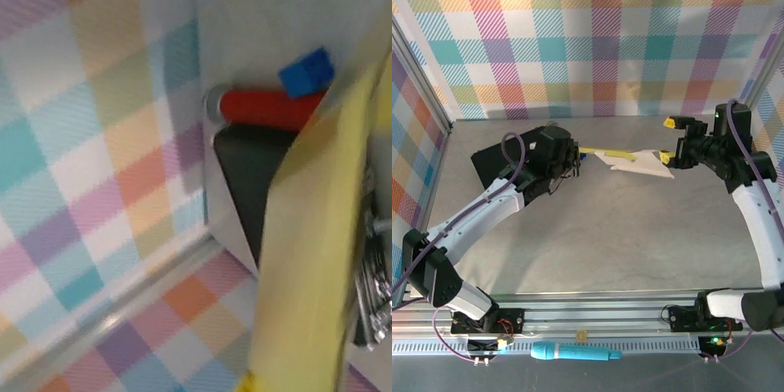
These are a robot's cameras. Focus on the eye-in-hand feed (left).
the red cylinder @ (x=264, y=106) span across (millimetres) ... 41
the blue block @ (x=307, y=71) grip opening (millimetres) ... 35
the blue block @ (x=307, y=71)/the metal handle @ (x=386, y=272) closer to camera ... blue block
